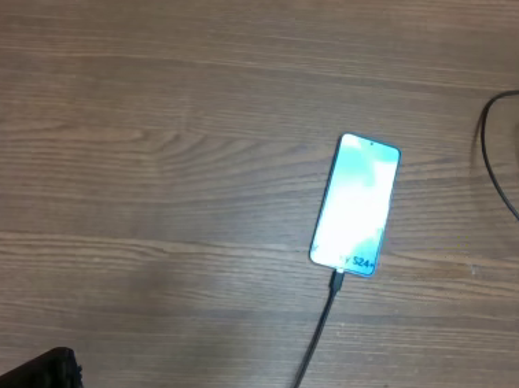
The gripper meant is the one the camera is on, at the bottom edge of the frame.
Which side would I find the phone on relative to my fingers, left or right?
right
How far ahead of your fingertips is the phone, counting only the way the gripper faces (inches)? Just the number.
15.0
